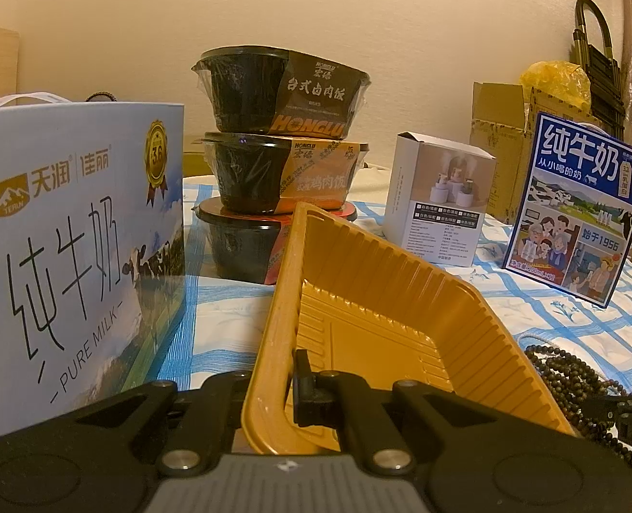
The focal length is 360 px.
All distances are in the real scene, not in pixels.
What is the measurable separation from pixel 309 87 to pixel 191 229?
0.286 m

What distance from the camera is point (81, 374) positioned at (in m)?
0.132

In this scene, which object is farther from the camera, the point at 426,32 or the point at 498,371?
the point at 426,32

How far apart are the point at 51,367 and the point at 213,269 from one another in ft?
1.021

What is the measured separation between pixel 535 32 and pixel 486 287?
1507 mm

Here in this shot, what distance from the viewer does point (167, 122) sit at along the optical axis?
9.30 inches

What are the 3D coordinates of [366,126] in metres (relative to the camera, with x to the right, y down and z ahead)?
(0.192, -0.482, 1.267)

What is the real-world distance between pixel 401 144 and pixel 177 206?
394mm

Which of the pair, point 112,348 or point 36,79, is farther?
point 36,79

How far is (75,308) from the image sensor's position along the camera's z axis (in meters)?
0.129

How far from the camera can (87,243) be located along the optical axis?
5.41 inches

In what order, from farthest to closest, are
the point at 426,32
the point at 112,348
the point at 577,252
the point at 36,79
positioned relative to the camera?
the point at 426,32, the point at 36,79, the point at 577,252, the point at 112,348

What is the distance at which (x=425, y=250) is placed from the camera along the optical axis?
0.540m

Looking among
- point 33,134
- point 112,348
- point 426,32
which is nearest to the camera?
point 33,134

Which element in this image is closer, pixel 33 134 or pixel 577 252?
pixel 33 134

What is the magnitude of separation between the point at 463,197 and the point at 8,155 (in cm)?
53.9

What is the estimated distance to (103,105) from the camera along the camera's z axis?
13.6cm

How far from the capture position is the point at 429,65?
1203 millimetres

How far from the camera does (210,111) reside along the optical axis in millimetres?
1118

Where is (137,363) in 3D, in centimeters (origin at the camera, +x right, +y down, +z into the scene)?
(-11.5, 6.9, 20.5)

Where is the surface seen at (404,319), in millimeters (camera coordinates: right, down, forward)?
(91, 64, 354)

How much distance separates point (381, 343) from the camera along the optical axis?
30.5 centimetres

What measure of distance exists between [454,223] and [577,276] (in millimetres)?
257
